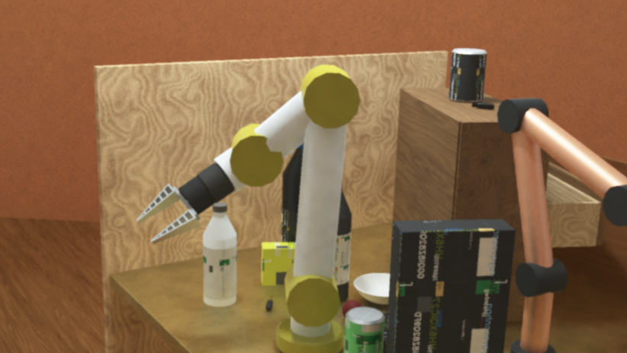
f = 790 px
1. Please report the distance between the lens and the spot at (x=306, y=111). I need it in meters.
The spot at (x=306, y=111) lies at roughly 1.33 m from the camera.
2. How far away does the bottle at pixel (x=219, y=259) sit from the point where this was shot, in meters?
From the viewpoint of this photo, the bottle at pixel (x=219, y=259) is 1.62 m away.
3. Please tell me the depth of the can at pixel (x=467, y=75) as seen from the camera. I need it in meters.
The z-distance from the camera to the can at pixel (x=467, y=75) is 1.70 m.
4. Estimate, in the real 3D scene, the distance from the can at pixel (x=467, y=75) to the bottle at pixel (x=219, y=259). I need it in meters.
The distance from the can at pixel (x=467, y=75) to the bottle at pixel (x=219, y=259) is 0.65 m.
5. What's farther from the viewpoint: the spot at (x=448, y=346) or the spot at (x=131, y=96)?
Of the spot at (x=448, y=346) and the spot at (x=131, y=96), the one farther from the camera is the spot at (x=131, y=96).
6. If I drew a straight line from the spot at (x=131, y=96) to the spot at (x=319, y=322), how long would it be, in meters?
A string stretched from the spot at (x=131, y=96) to the spot at (x=319, y=322) would measure 0.67 m.
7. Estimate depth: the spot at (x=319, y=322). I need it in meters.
In this image, the depth of the spot at (x=319, y=322) is roughly 1.43 m.
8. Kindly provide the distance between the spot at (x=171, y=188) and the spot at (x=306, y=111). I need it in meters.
The 3D distance between the spot at (x=171, y=188) and the spot at (x=306, y=111) comes to 0.30 m.
